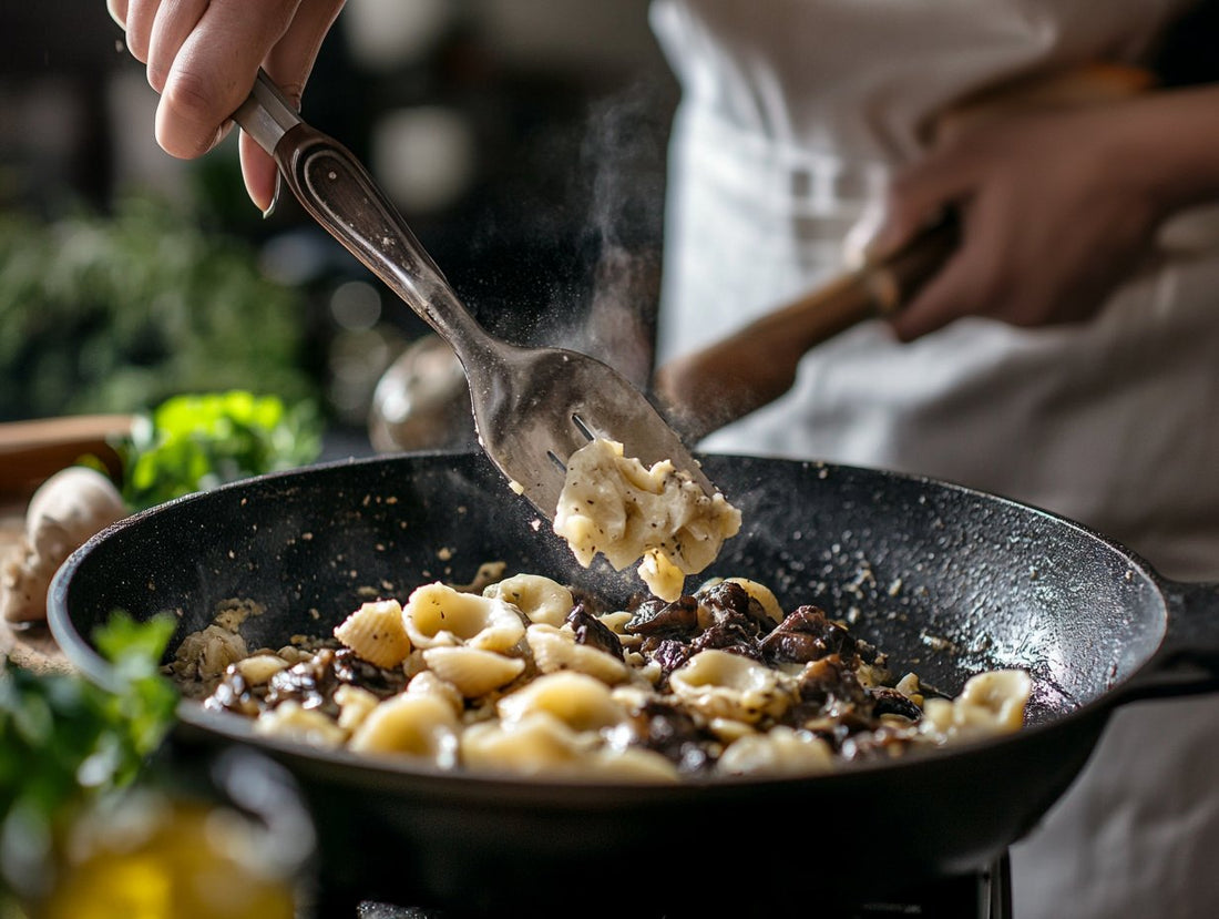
Width of the fork handle at (360, 215) please.
about 1.8 cm
I'm trying to figure out if the pasta shell at (524, 747) or the leafy herb at (215, 443) is closer to the camera. Which?
the pasta shell
What's the biggest dimension of the pasta shell at (524, 747)?
about 2.8 cm
Now find how far the pasta shell at (524, 747) is from the fork handle at (360, 215).
about 17.1 cm
